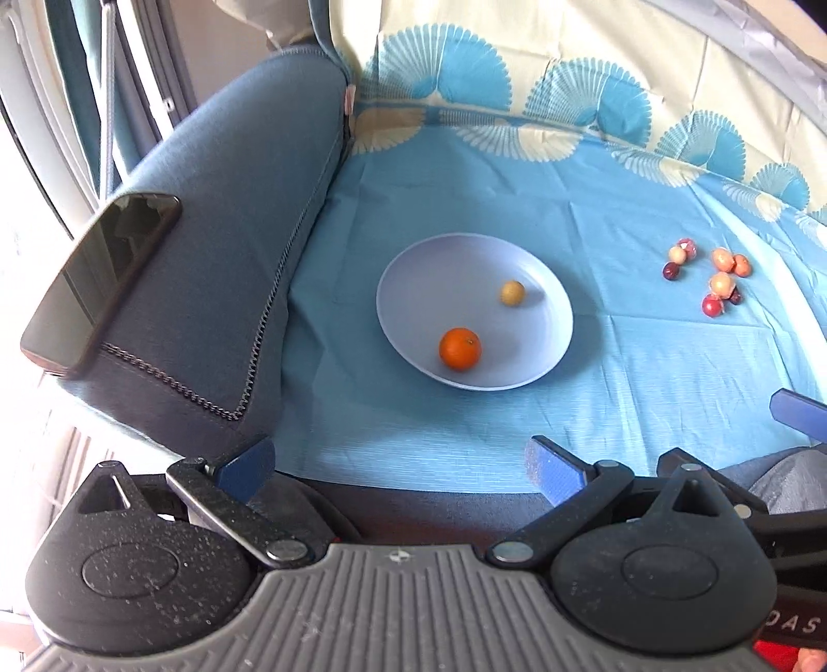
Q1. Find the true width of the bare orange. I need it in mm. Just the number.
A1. 38

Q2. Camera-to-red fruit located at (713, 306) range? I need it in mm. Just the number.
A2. 381

